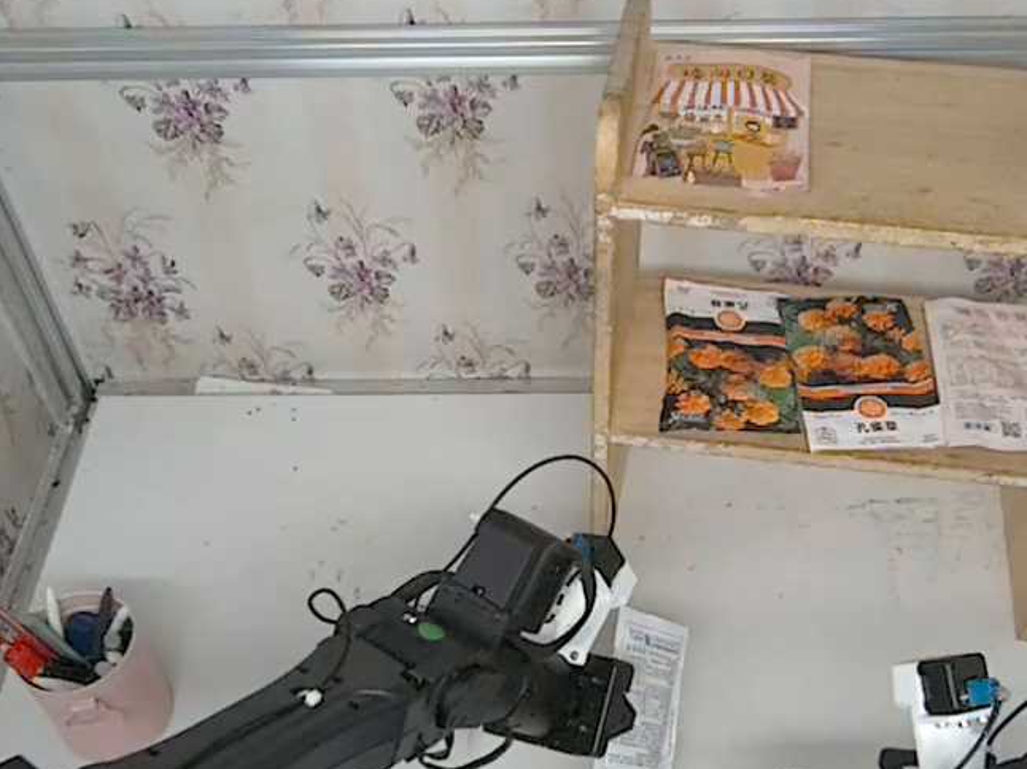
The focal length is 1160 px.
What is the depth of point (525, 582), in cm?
69.1
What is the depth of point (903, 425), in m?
0.90
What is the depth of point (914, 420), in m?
0.91
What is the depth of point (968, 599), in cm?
106.8
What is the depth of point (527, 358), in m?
1.25
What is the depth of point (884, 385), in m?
0.93
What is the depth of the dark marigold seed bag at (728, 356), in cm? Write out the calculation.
Actual span ≈ 11.4 cm
Edges: (658, 356), (797, 356)
Span in the image = 797 - 658 = 139 px
Depth = focal length × actual span / span in the image = 1160 × 11.4 / 139 = 95.1 cm
